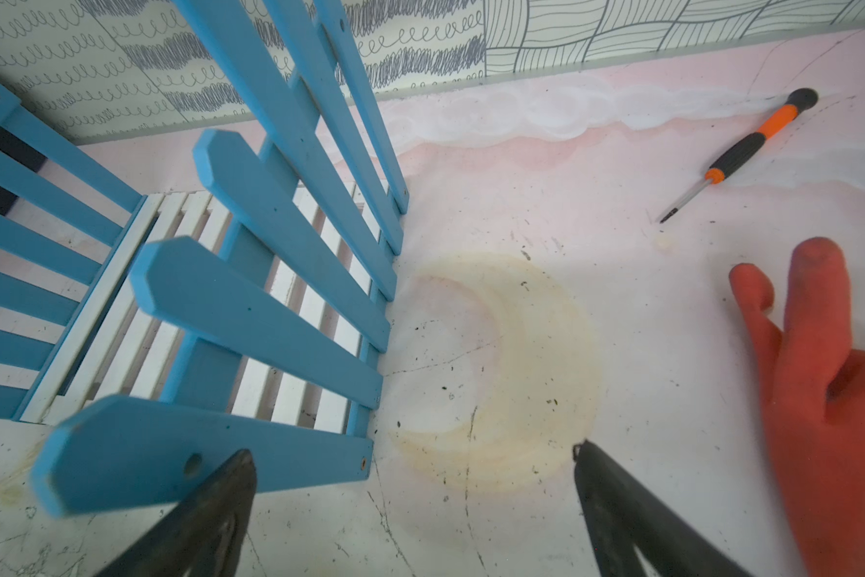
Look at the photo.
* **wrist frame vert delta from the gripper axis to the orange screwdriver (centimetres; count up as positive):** +6.7
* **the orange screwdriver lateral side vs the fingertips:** right
